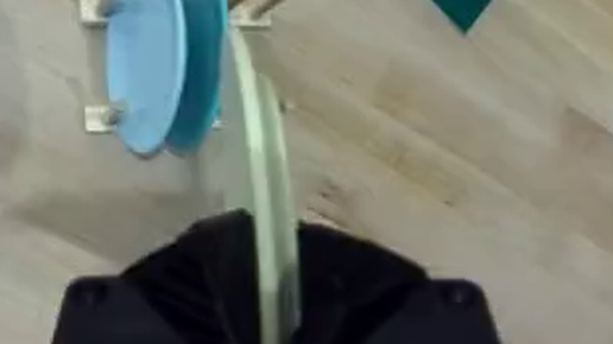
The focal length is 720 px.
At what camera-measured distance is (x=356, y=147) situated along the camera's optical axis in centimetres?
53.0

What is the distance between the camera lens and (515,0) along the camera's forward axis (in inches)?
23.24

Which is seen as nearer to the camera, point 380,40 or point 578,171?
point 380,40

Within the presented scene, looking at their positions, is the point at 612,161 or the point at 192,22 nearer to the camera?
the point at 192,22

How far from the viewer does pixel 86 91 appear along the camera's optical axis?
45.4 cm

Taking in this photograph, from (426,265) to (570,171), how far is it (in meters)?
0.157

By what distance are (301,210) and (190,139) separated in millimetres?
133

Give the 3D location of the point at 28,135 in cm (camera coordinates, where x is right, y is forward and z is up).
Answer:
(-17.2, 43.9, 2.3)

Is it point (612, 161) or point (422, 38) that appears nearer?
point (422, 38)

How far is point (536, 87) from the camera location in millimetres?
597

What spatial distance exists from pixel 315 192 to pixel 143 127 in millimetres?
156

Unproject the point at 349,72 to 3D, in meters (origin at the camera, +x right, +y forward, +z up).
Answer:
(0.030, 0.529, 0.073)

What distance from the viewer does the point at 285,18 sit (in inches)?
20.10

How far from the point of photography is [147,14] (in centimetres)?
39.3

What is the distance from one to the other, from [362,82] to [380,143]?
0.047 meters

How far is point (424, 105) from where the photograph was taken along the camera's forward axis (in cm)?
55.4

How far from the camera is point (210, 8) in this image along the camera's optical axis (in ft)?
1.242

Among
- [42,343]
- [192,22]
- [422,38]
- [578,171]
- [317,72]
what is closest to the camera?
[192,22]

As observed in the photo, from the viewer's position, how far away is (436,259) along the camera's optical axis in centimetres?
55.5

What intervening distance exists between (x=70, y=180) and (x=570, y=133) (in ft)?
1.317

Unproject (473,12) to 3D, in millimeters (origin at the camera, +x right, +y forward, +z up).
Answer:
(129, 571, 124)

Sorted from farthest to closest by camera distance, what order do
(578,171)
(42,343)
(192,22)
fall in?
(578,171), (42,343), (192,22)

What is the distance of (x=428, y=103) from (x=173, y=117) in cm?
24.6
